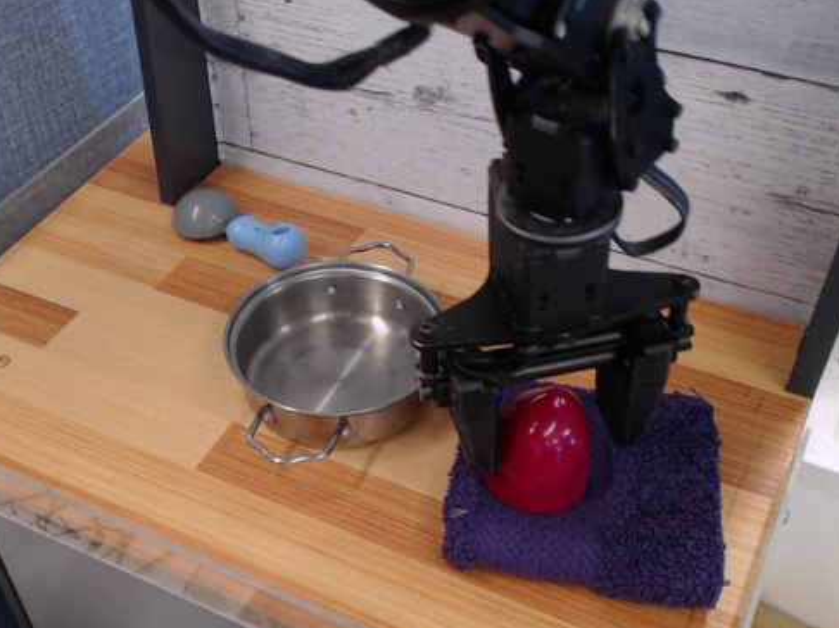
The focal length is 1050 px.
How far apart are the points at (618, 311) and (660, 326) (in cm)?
2.2
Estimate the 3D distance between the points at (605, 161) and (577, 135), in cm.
1.9
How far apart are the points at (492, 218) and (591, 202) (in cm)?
5.3
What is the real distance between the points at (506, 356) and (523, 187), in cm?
7.1
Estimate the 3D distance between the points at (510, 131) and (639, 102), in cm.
3.8
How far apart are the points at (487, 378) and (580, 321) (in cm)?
3.8
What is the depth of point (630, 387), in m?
0.381
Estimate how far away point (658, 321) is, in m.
0.372
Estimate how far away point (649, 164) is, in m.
0.325
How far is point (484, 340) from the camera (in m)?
0.357
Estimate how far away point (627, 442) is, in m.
0.401
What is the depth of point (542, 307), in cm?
34.9
